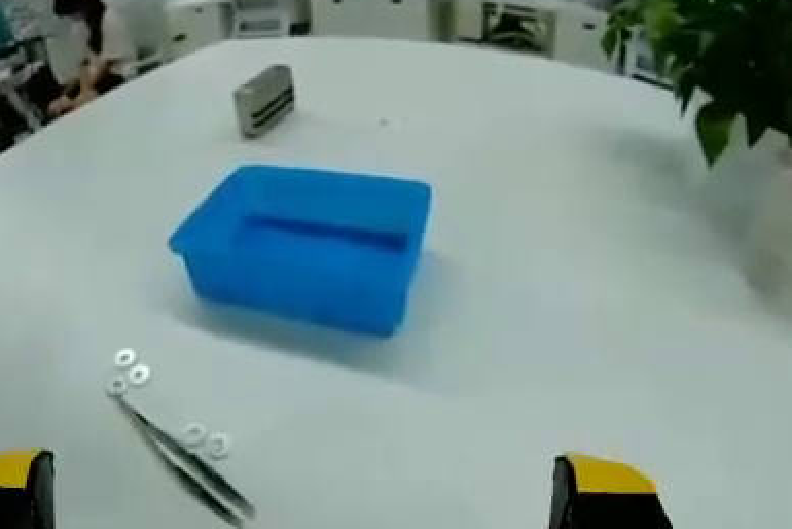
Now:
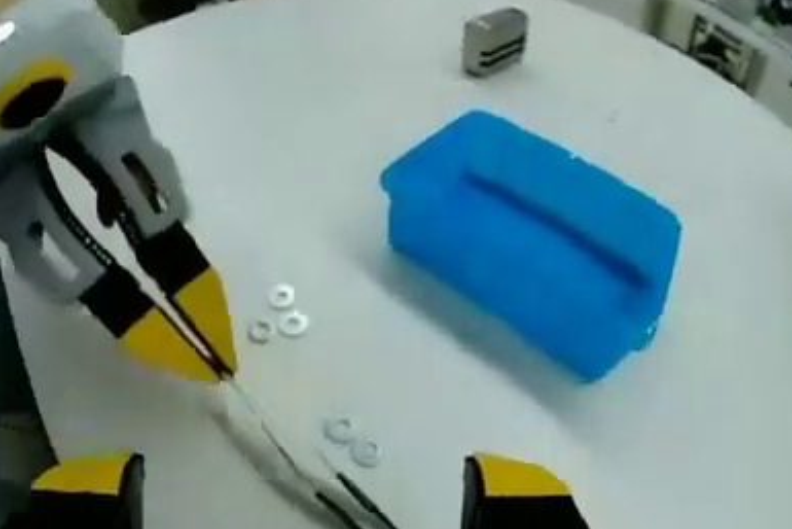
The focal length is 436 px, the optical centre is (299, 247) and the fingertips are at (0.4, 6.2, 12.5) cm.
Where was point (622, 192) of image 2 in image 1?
[376, 184]
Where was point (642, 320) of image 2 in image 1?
[407, 272]
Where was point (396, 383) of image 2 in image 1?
[227, 392]
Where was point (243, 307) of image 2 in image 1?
[97, 375]
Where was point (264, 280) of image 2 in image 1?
[108, 351]
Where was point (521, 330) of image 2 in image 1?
[318, 320]
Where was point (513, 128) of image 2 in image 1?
[276, 170]
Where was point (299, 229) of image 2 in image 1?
[125, 305]
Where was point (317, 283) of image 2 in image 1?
[150, 339]
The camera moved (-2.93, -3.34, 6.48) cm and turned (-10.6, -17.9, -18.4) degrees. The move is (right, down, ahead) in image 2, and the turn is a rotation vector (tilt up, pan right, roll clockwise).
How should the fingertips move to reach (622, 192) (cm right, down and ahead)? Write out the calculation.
Same point in image 1: (376, 184)
Lens distortion: too large to triangulate
Depth by eye ~ 22.3 cm
Right of the camera ~ 20.8 cm
Down from the camera ~ -3.5 cm
Offset = (right, down, depth) - fingertips = (20.8, -3.5, 22.3) - (0.4, 6.2, 12.5) = (20.4, -9.7, 9.8) cm
Between the fingers? no
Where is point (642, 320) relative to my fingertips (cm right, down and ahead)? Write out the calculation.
Same point in image 1: (407, 272)
Lens distortion: too large to triangulate
Depth by eye ~ 16.1 cm
Right of the camera ~ 16.7 cm
Down from the camera ~ 3.5 cm
Offset = (right, down, depth) - fingertips = (16.7, 3.5, 16.1) - (0.4, 6.2, 12.5) = (16.3, -2.7, 3.6) cm
Between the fingers? no
